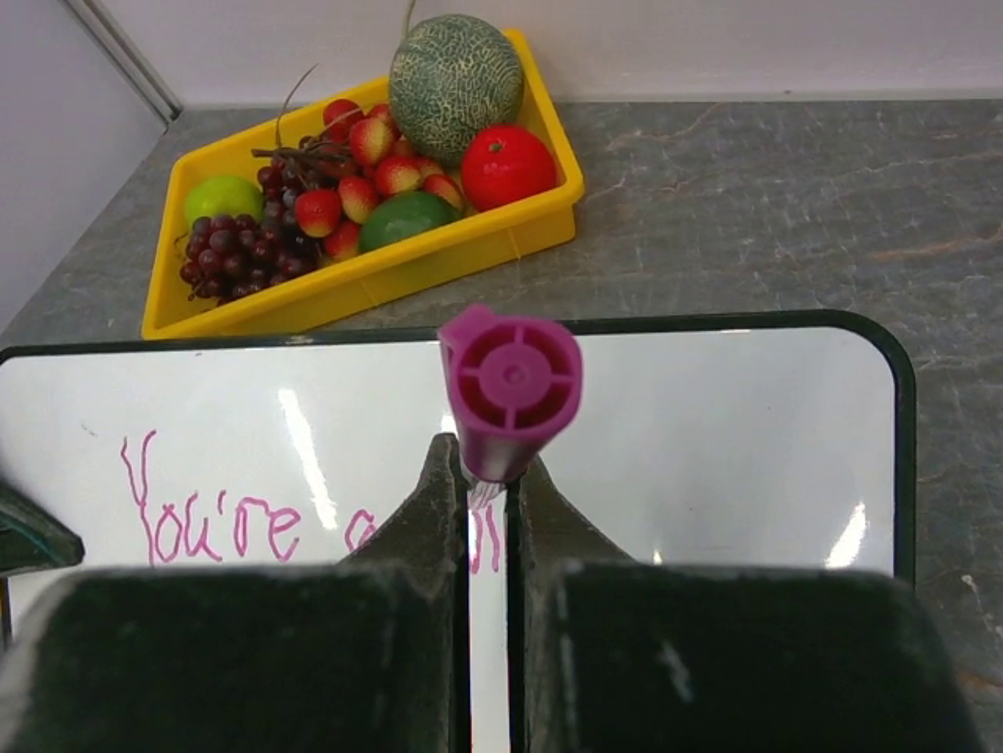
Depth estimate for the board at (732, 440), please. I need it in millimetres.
Approximately 206mm.
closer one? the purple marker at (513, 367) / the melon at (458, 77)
The purple marker.
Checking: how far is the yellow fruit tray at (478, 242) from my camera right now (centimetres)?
Approximately 47.2cm.
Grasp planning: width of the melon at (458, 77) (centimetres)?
Approximately 11.6cm.
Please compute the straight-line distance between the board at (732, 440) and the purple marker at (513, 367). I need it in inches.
Approximately 6.5in.
